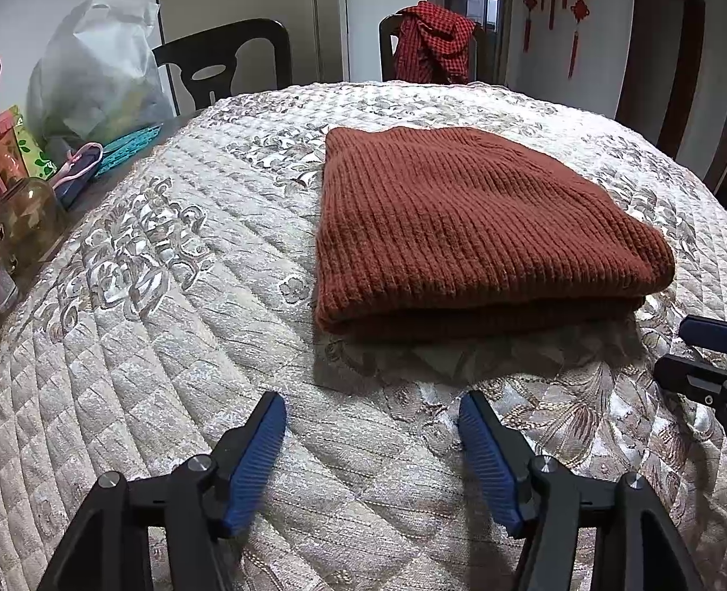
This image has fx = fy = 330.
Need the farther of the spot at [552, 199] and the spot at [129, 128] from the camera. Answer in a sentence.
In this photo, of the spot at [552, 199] and the spot at [129, 128], the more distant one is the spot at [129, 128].
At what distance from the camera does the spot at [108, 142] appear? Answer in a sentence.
The range from the camera to the spot at [108, 142] is 18.4 in.
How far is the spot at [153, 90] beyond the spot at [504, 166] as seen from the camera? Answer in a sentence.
The spot at [153, 90] is more remote from the camera than the spot at [504, 166] by 12.7 in.
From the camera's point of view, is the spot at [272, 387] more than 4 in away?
yes
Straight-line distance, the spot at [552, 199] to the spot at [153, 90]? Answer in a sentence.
Measured point to point, the spot at [552, 199] and the spot at [153, 90] are 29.4 in apart.
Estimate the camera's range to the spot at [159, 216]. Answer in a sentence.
The range from the camera to the spot at [159, 216] is 9.2 in.
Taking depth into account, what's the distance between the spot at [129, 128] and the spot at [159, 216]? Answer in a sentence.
As the crow flies, the spot at [129, 128] to the spot at [159, 216] is 19.1 in.
